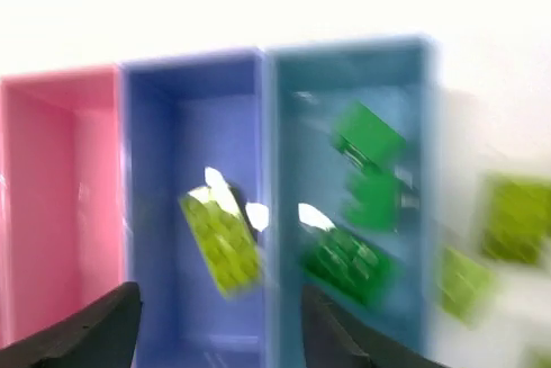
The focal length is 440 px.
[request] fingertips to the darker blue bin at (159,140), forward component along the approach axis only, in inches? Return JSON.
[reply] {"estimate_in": 5.3}
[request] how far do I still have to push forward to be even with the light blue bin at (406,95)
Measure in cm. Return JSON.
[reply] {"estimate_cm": 13.8}
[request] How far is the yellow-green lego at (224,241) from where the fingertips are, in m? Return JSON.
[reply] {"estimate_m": 0.117}
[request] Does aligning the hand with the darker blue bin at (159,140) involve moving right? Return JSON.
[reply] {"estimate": false}
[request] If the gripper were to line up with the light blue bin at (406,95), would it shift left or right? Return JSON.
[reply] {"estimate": "right"}
